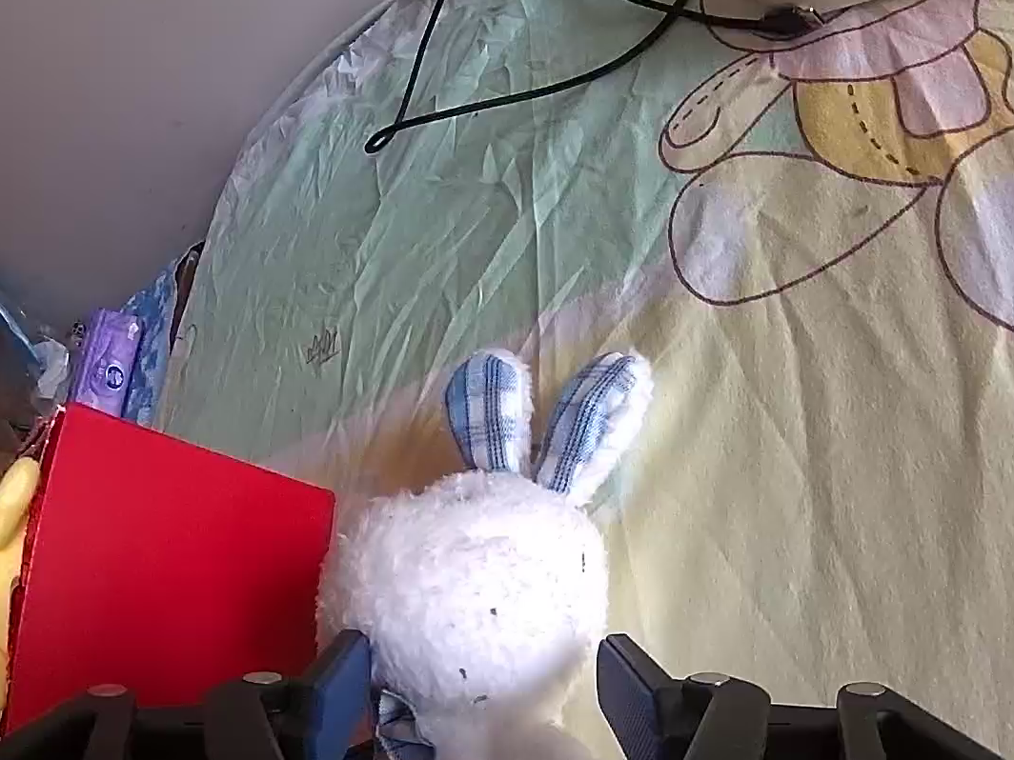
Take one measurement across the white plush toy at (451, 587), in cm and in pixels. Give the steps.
Physical size ≈ 6.2 cm
Endpoints: (323, 577), (605, 601)
Size in pixels = √((605 - 323)² + (601 - 577)²) = 283 px
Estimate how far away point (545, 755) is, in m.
0.135
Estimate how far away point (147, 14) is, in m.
0.496
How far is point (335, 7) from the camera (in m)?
0.497
